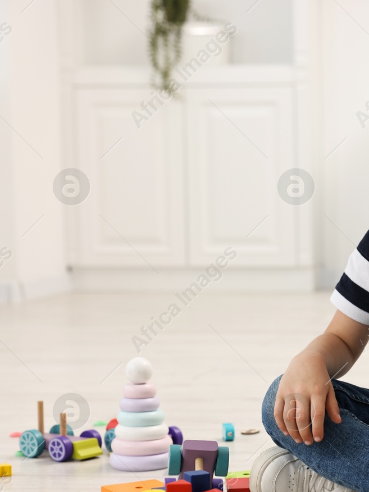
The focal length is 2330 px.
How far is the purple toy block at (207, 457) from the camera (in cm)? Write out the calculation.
Endpoints: (182, 455), (217, 455)
Actual size ≈ 4.7 cm
Apparent size = 217 - 182 = 35 px
Depth = focal length * actual size / apparent size = 2330 * 4.7 / 35 = 312.9 cm
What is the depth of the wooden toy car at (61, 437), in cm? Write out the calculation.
Endpoints: (19, 436), (100, 436)
Actual size ≈ 11.3 cm
Apparent size = 100 - 19 = 81 px
Depth = focal length * actual size / apparent size = 2330 * 11.3 / 81 = 325.0 cm
